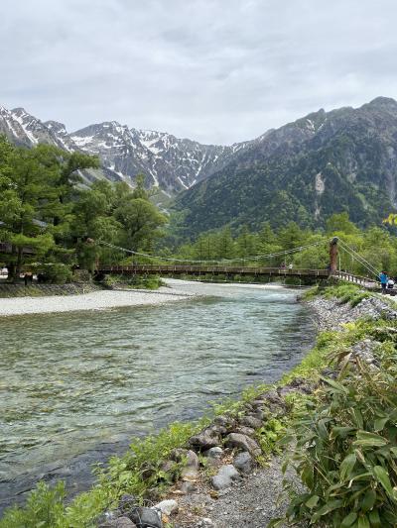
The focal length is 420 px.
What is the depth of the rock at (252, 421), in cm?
601.6
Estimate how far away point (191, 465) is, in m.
4.752
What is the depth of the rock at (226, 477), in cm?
452.0
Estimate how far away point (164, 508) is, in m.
3.889
